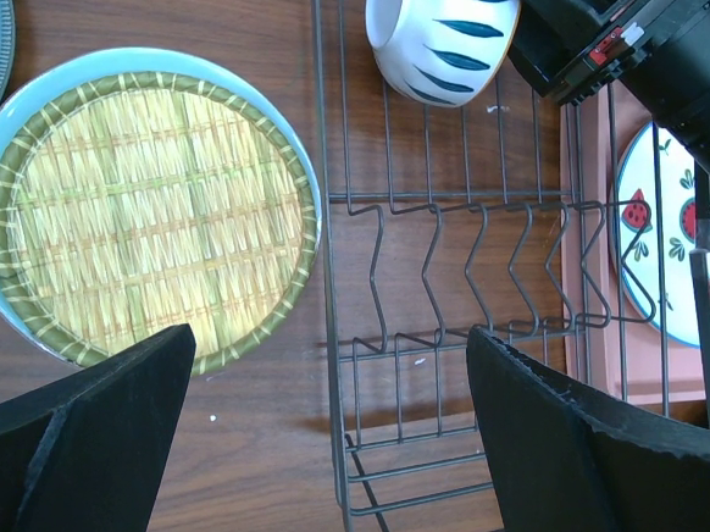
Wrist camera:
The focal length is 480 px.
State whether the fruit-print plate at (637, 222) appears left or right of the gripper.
I'm going with right.

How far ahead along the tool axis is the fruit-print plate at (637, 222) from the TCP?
About 0.195 m.

